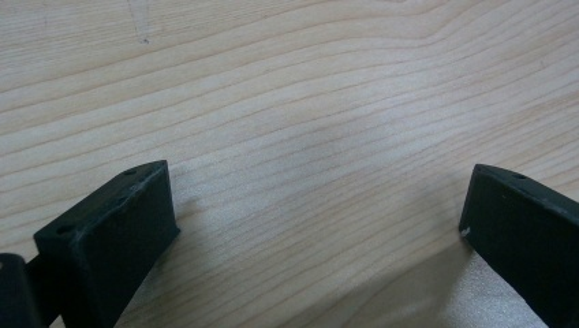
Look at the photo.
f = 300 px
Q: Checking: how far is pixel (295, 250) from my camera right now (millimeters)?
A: ~115 millimeters.
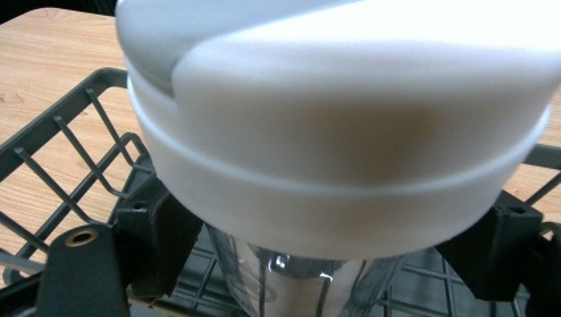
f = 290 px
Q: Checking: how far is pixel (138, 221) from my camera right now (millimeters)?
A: ~66 millimeters.
